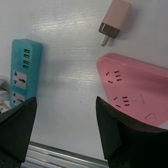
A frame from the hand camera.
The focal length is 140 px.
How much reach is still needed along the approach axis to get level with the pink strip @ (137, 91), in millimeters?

around 35 mm

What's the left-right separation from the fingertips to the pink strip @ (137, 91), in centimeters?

right 10.1 cm

